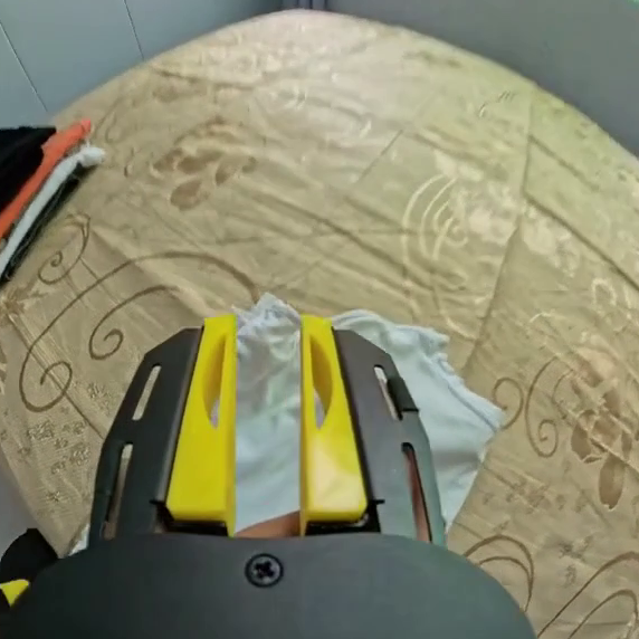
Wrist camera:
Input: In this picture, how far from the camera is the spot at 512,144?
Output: It's 731 millimetres away.
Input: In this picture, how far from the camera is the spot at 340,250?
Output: It's 510 millimetres away.
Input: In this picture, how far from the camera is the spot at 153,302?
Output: It's 450 millimetres away.
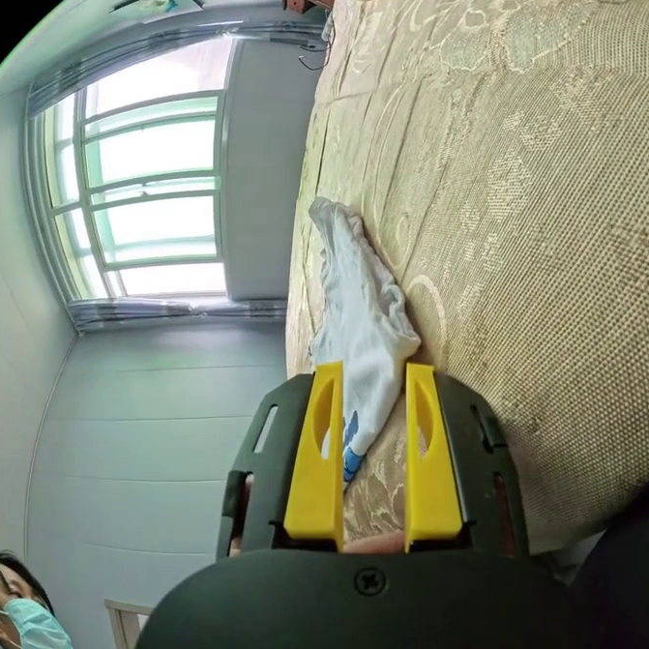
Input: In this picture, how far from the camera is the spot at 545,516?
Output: It's 105 millimetres away.
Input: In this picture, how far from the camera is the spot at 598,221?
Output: It's 82 millimetres away.
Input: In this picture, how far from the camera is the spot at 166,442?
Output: It's 2598 millimetres away.
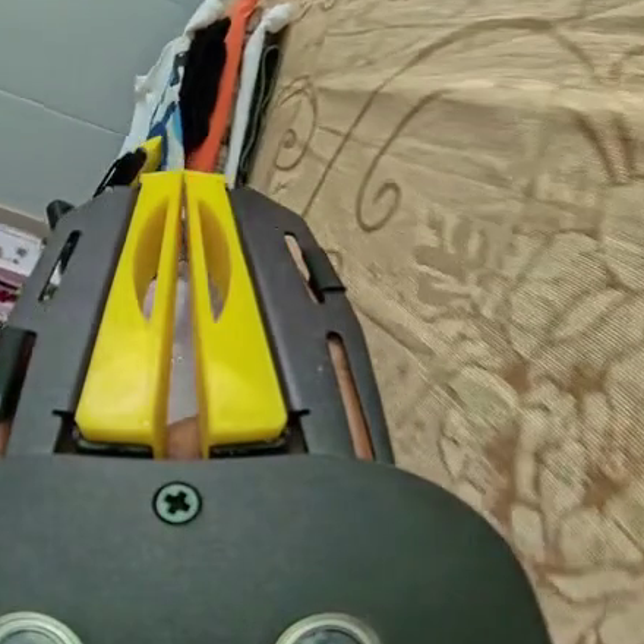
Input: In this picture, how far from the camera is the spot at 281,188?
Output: It's 618 millimetres away.
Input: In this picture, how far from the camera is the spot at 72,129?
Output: It's 1548 millimetres away.
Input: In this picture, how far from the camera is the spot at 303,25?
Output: It's 633 millimetres away.
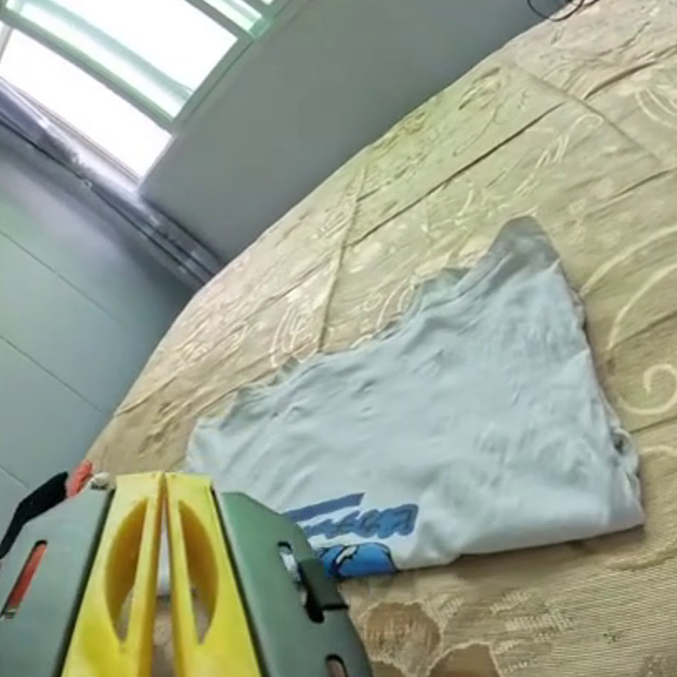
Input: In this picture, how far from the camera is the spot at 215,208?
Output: It's 3496 millimetres away.
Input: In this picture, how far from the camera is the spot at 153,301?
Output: It's 3558 millimetres away.
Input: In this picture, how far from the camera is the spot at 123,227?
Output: It's 3550 millimetres away.
